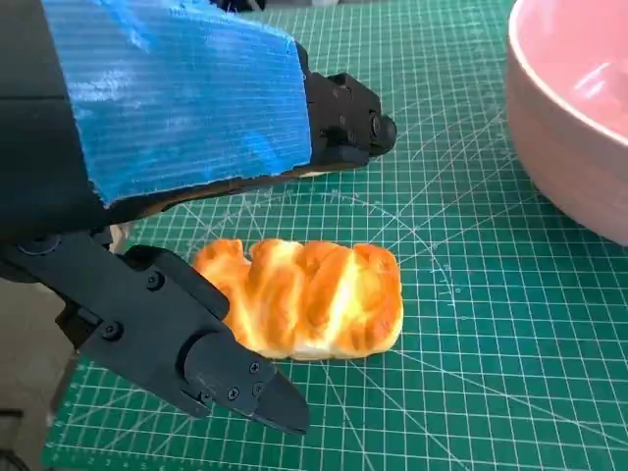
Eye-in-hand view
Find the real distance, not the image one, between the golden pull-apart loaf located at (305, 297) and point (498, 171). Reply in plain English.
Taking depth into account, the golden pull-apart loaf located at (305, 297) and point (498, 171) are 16.8 centimeters apart.
is point (341, 172) closer than 20 centimeters to the camera
nope
How far away does the golden pull-apart loaf located at (305, 297) sit from the point where this was shot? Reply in plain English.
The estimated depth of the golden pull-apart loaf located at (305, 297) from the camera is 17.8 centimeters.
Give me the range from the camera to point (566, 345). Reply in plain English.
Measured from the camera, point (566, 345) is 19.1 centimeters away.
